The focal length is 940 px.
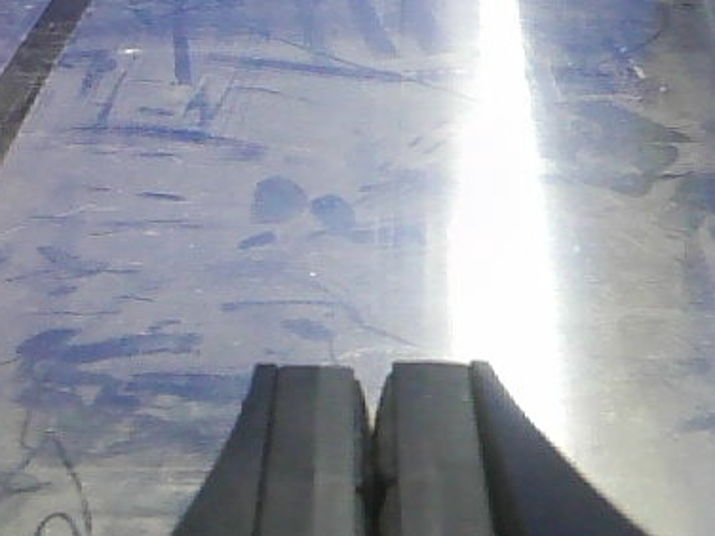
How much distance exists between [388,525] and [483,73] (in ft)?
0.937

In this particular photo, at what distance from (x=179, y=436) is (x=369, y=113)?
0.503 feet

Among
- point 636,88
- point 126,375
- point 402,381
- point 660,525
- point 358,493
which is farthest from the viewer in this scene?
point 636,88

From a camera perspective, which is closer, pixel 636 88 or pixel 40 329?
pixel 40 329

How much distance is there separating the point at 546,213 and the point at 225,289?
0.096 meters

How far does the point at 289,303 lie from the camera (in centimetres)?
24.3

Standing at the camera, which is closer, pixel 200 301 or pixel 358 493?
pixel 358 493

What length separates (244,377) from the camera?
0.222 m

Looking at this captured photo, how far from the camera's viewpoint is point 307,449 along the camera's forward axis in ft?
0.304

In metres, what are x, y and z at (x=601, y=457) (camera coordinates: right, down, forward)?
(0.051, 0.039, 0.202)

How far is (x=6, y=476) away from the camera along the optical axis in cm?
19.9

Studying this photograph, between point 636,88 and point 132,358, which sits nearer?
point 132,358

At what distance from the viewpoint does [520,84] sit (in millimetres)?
340

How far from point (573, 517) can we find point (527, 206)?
0.194 m

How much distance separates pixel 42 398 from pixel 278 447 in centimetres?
13.8

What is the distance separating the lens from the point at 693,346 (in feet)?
0.751

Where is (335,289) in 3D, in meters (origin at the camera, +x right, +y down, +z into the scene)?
(-0.006, 0.006, 0.247)

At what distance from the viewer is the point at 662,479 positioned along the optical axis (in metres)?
0.197

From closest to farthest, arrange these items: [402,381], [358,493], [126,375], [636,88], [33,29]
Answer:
[358,493] → [402,381] → [126,375] → [636,88] → [33,29]

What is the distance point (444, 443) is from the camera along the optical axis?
3.77 inches

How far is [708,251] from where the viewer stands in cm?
26.0

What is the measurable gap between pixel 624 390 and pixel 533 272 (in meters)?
0.045

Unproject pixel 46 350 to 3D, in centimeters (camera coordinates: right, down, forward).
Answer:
(-7.4, 1.9, 22.9)
